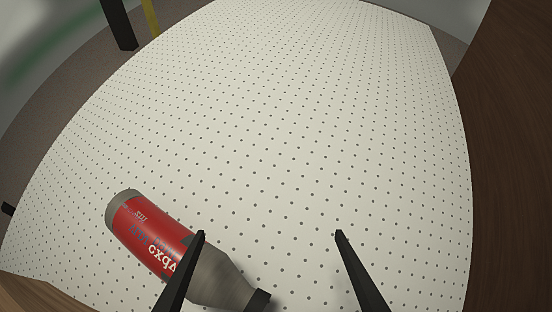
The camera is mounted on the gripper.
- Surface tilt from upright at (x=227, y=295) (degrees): 66°
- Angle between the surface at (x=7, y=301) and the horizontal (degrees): 0°
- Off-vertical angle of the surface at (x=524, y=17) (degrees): 0°
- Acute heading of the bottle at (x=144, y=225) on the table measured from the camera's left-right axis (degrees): 27°
